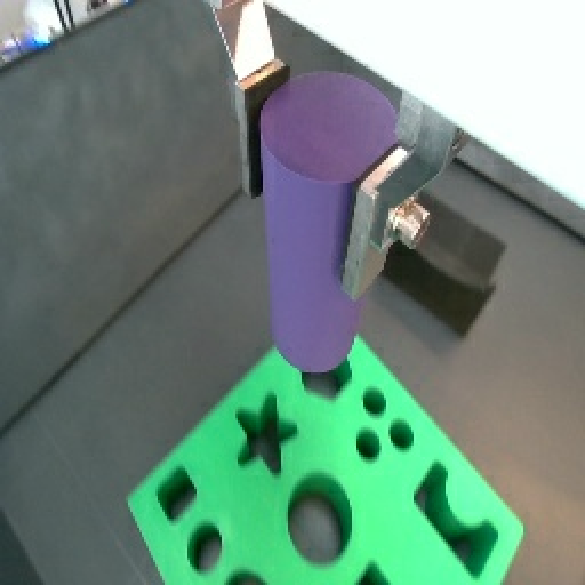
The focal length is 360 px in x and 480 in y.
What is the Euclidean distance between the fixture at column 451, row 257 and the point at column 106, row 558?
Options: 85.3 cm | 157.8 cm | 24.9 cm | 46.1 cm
46.1 cm
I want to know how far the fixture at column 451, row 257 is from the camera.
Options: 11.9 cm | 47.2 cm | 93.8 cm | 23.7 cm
47.2 cm
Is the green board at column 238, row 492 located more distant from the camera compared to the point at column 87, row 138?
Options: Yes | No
No
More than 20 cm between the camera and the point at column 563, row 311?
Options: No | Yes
Yes
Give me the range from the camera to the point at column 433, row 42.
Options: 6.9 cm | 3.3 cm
6.9 cm
